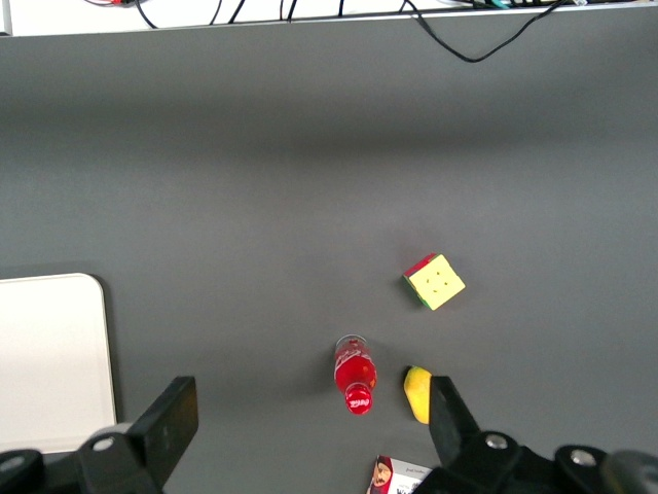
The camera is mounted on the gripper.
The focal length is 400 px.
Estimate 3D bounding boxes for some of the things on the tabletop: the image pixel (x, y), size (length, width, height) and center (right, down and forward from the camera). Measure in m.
- red soda bottle: [355, 372], [0.046, 0.045, 0.185], [0.031, 0.150, 0.504] m

